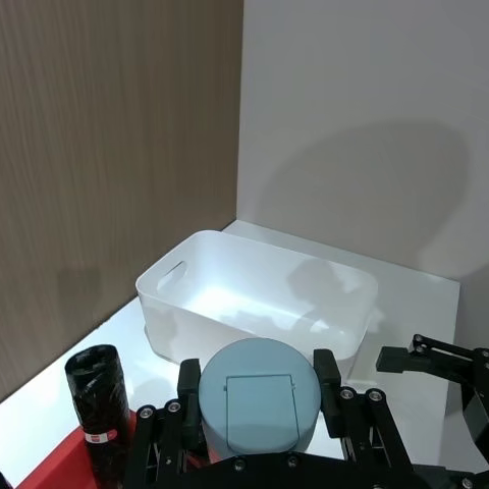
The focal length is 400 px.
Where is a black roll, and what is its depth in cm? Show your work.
Pixel: (95, 376)
Opposite edges: (81, 423), (128, 411)
Size in the image = sqrt((128 - 81)^2 + (423 - 411)^2) = 49 px
Physical size: about 4.4 cm
Depth = focal length * physical size / size in the image = 400 * 4.4 / 49 = 35.9 cm
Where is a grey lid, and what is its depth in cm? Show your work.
Pixel: (258, 387)
Opposite edges: (200, 399), (319, 391)
Size in the image = sqrt((319 - 200)^2 + (399 - 391)^2) = 119 px
Physical size: about 4.9 cm
Depth = focal length * physical size / size in the image = 400 * 4.9 / 119 = 16.5 cm
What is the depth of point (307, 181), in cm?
82.7
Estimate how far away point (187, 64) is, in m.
0.646
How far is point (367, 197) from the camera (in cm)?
77.6
